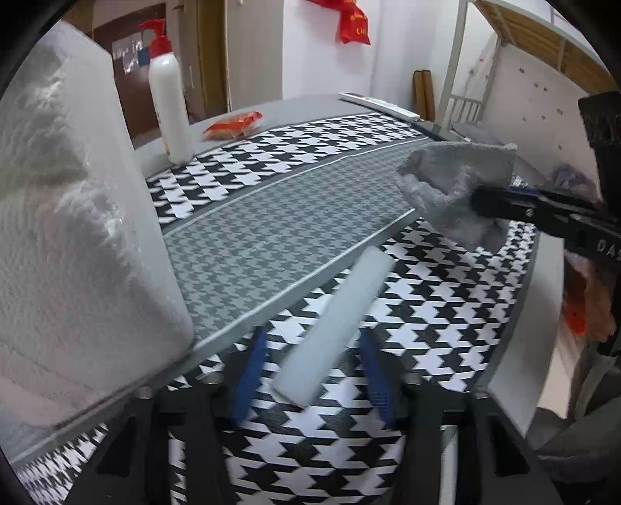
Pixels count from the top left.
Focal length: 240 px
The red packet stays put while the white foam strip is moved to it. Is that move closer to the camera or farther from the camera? farther
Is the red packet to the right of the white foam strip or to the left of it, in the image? left
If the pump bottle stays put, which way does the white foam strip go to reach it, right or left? left
